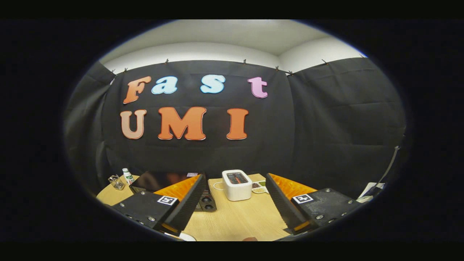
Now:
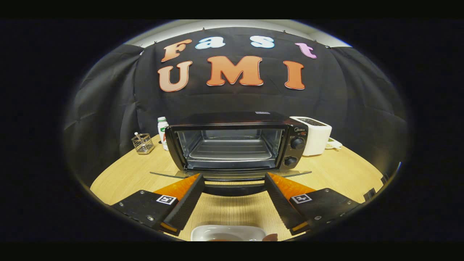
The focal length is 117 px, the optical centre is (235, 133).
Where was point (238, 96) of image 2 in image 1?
[185, 149]
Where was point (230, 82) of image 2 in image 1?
[177, 136]
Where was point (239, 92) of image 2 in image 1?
[185, 146]
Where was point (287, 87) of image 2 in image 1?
[229, 139]
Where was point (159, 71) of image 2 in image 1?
[121, 114]
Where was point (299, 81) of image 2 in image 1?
[241, 130]
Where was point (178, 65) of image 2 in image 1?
[135, 112]
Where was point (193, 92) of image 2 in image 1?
[148, 142]
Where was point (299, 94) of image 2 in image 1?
[241, 143]
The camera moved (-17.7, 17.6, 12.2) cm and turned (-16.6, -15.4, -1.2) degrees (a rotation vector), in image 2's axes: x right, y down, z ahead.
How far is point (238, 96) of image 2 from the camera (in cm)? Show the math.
Match in image 1: (185, 149)
Lens distortion: too large to triangulate
Depth ~ 76.4 cm
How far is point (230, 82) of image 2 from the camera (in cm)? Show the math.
Match in image 1: (177, 136)
Lens distortion: too large to triangulate
Depth ~ 72.9 cm
